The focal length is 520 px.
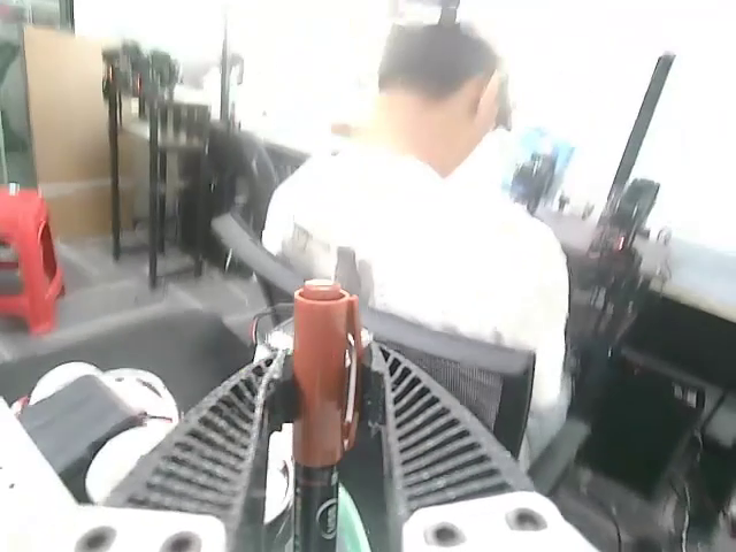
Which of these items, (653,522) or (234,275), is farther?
(234,275)

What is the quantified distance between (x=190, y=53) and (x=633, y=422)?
212.8 cm

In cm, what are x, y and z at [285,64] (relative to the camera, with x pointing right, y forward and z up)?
(-33.4, 233.2, 91.4)

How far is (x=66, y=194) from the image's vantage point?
2.141 m

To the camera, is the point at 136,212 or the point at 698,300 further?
the point at 136,212

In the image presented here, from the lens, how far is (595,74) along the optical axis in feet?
5.639

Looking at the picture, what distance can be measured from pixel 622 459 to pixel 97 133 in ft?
7.207

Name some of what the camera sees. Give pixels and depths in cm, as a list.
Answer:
- marker (323,381): 12.9 cm

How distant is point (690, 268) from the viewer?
1383mm

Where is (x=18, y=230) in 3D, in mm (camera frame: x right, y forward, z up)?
(-1012, 1551, 117)

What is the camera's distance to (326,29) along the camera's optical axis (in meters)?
2.205

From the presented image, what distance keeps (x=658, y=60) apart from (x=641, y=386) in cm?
98.3

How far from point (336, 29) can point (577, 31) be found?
3.155 ft

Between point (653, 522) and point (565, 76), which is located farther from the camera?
point (565, 76)

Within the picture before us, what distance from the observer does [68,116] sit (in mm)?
2023

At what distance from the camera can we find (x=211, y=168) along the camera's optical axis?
206.2cm

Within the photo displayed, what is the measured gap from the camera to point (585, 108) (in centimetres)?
175.6

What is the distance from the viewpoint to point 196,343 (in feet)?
2.361
